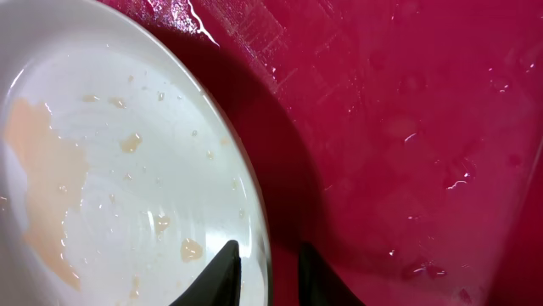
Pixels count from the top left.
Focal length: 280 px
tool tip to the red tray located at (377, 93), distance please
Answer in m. Straight-line range from the fingertips to the red tray: 0.063 meters.
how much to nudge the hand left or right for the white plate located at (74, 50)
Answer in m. The arm's lateral step to align the jaws with the white plate is 0.083 meters left.
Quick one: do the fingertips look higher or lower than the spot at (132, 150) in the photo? In the photo, the fingertips appear lower than the spot at (132, 150).
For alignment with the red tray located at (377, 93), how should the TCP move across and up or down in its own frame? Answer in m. To line the gripper up with the red tray located at (377, 93) in its own frame, it should move 0.033 meters right and 0.053 meters up.
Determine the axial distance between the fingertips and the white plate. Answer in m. The gripper's remaining advance to be level with the white plate is 0.051 meters.
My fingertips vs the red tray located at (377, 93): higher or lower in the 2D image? In the 2D image, the fingertips appear lower than the red tray located at (377, 93).
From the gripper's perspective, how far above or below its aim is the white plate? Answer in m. Viewed through the wrist-mounted camera, the white plate is displaced vertically from the gripper's boresight by 0.062 meters up.
